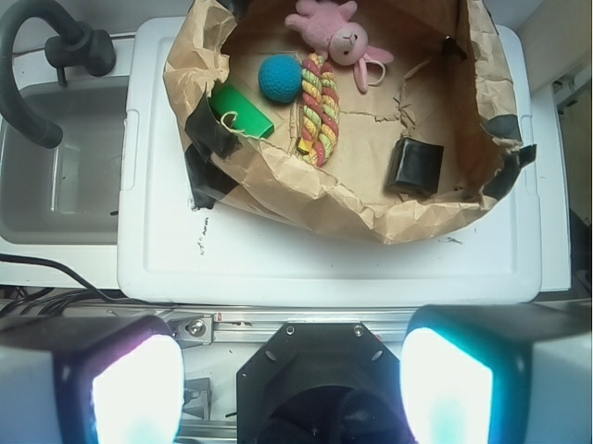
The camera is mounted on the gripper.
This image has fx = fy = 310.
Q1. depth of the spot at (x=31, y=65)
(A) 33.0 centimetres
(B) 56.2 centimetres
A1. A

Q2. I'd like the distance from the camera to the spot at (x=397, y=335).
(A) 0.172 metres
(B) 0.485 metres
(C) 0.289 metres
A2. C

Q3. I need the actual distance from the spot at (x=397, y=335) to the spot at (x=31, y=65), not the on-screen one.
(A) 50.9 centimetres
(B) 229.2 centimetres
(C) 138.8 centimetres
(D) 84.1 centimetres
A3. A

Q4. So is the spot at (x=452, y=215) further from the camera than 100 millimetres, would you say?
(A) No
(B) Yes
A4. B

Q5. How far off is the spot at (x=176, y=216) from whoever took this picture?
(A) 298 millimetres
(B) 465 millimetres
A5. A

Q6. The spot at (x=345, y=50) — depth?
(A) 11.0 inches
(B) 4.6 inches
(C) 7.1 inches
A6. A

